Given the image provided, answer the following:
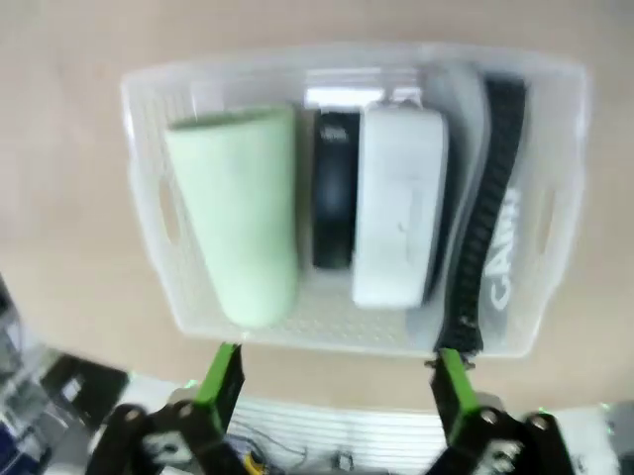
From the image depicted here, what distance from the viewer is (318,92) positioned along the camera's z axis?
252 millimetres

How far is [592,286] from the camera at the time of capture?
0.892 ft

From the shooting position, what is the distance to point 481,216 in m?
0.17

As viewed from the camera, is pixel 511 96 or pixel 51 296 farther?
pixel 51 296

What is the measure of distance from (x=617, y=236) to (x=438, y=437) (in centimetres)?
54.2

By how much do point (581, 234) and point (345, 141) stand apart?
0.738 feet

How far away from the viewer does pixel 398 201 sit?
20.5cm

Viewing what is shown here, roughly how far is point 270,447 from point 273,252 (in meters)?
0.68

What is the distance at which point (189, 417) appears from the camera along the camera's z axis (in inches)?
4.23

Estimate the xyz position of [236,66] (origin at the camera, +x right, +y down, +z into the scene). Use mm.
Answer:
(-64, -140, 253)

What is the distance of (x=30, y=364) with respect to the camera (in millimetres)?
1591

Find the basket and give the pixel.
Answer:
[150, 208]

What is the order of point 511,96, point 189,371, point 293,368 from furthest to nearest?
1. point 189,371
2. point 293,368
3. point 511,96

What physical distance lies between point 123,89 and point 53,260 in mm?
277

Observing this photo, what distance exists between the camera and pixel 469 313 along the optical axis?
193 millimetres

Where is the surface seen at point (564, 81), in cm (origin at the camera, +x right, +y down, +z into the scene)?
(18.9, -12.5, 20.7)

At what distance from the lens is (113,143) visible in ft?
0.99

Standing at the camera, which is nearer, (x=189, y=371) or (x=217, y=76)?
(x=217, y=76)
